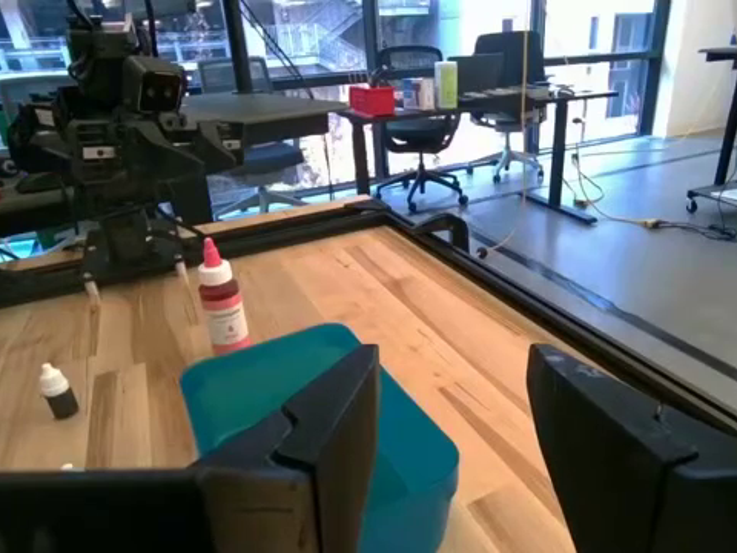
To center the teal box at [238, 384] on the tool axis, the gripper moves 134 mm left and 138 mm down.
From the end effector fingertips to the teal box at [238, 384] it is 282 mm.
